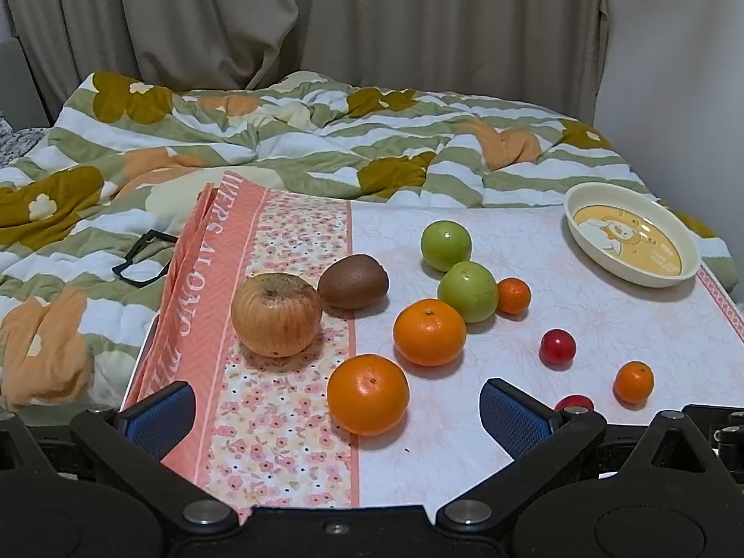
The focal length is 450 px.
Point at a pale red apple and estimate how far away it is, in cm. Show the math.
Location: (277, 314)
Opposite edges: (230, 315), (321, 315)
Span in pixels = 321 − 230 = 91 px
Real span ≈ 7.2 cm
Depth = focal length × real span / span in pixels = 450 × 7.2 / 91 = 35.6 cm
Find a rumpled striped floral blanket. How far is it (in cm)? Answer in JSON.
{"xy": [160, 167], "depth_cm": 94.9}
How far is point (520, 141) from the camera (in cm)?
106.3
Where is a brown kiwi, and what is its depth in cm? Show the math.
Location: (354, 281)
Opposite edges: (343, 259), (363, 309)
Span in pixels = √((363 − 343)² + (309 − 259)²) = 54 px
Real span ≈ 5.0 cm
Depth = focal length × real span / span in pixels = 450 × 5.0 / 54 = 41.7 cm
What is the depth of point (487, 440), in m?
0.310
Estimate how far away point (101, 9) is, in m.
1.165
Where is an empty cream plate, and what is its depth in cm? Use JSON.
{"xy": [632, 242], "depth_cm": 48.5}
